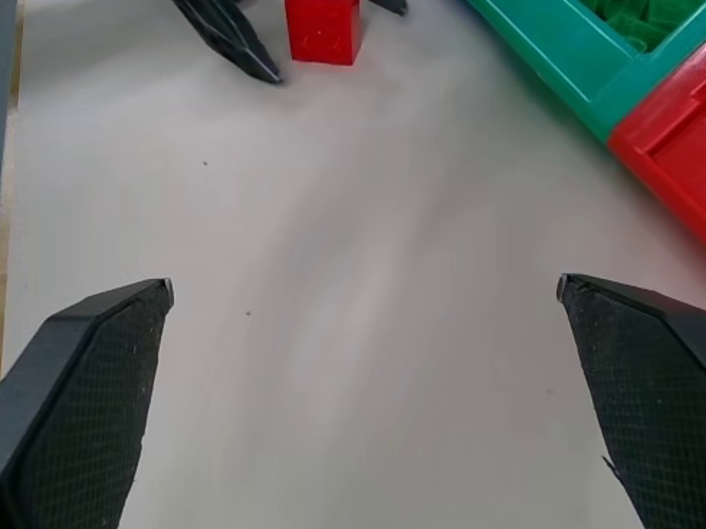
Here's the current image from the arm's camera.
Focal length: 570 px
Find how much deeper the spot at (360, 436) is than the spot at (649, 385) in this image.
approximately 9.0 centimetres
Which has the larger depth value, the spot at (361, 91) or the spot at (89, 327)?
the spot at (361, 91)
Which sits in front relative to the camera, the spot at (40, 217) or the spot at (147, 68)?
the spot at (40, 217)
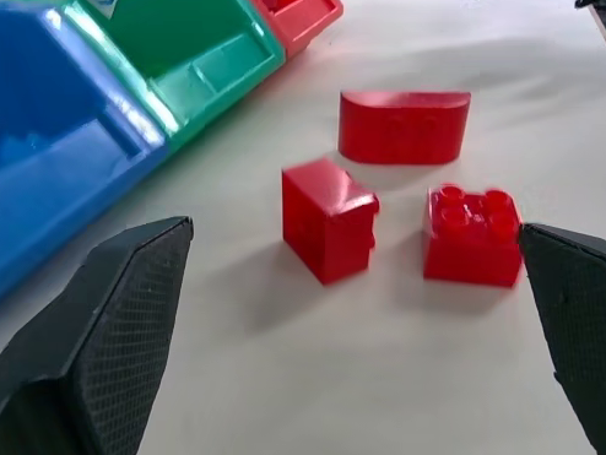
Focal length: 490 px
Find how much deeper the spot at (308, 144) is than the spot at (396, 215) in this image.
approximately 5.1 centimetres
Which has the larger depth value, the spot at (569, 358) or the spot at (188, 65)?
the spot at (188, 65)
